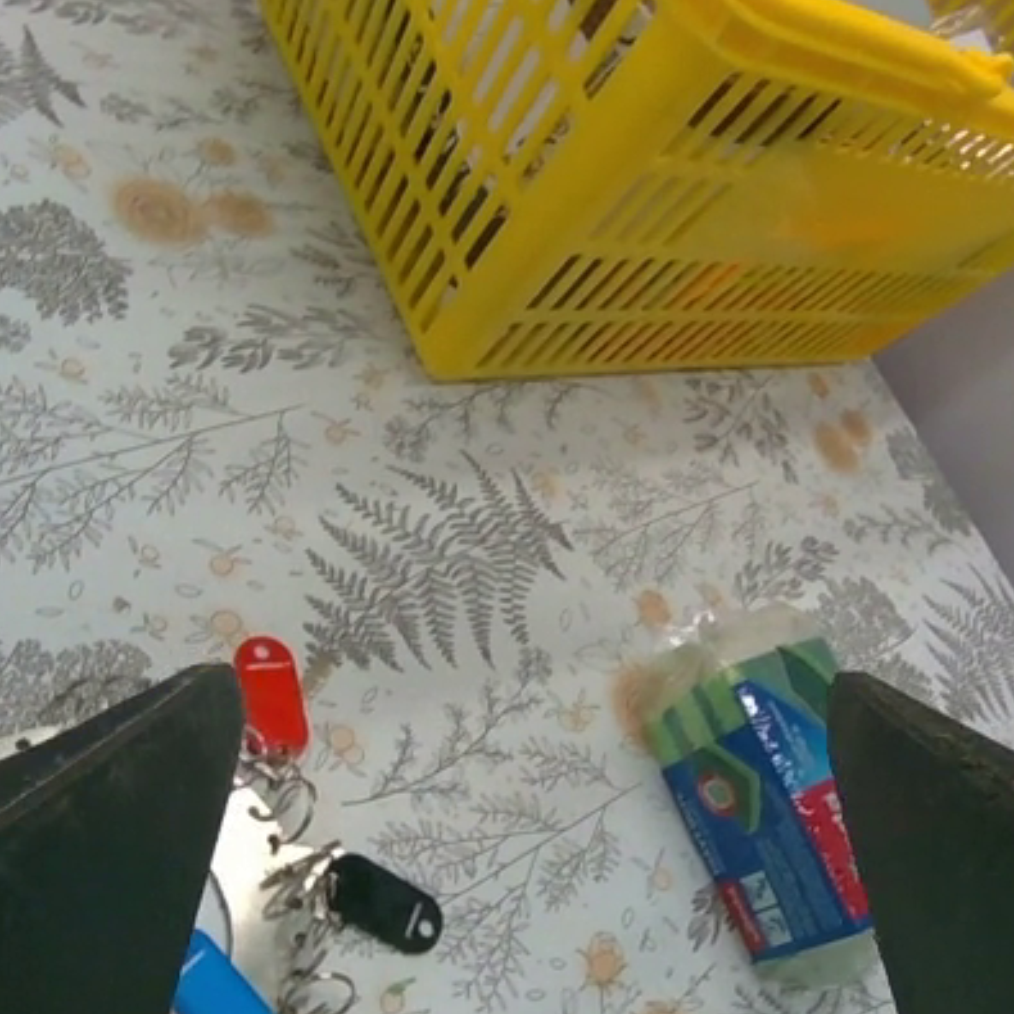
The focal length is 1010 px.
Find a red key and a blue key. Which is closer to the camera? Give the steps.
Red key: pixel (278, 720), depth: about 35.7 cm
Blue key: pixel (219, 1007), depth: about 29.9 cm
Depths: 29.9 < 35.7
Closer: blue key
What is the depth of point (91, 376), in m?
0.388
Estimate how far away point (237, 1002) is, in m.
0.302
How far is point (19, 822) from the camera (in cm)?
8.8
